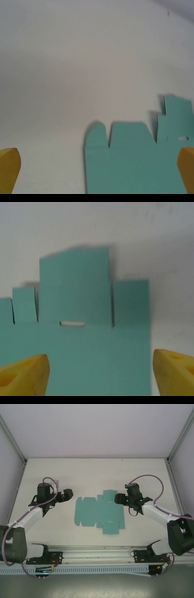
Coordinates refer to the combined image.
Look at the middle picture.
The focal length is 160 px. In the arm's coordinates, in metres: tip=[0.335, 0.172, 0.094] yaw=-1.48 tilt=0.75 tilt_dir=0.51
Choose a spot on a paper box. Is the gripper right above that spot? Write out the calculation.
Paper box: pixel (87, 335)
Going straight down, the gripper lands at: (124, 348)
Gap right in the picture ≈ -0.043 m
Gap up in the picture ≈ 0.013 m
Picture right, in the arm's axes = (cos(yaw), sin(yaw)) = (cos(-1.48), sin(-1.48)) = (0.091, -0.996)
Picture up, in the arm's axes = (-sin(yaw), cos(yaw)) = (0.996, 0.091)
Move = gap right * picture right + gap up * picture up = -0.043 * (0.091, -0.996) + 0.013 * (0.996, 0.091) = (0.009, 0.044) m
New position = tip + move = (0.335, 0.172) + (0.009, 0.044) = (0.344, 0.216) m
Distance to move = sqrt(0.009^2 + 0.044^2) = 0.045 m
Lined up (within 0.02 m)? 0.045 >= 0.02, so no
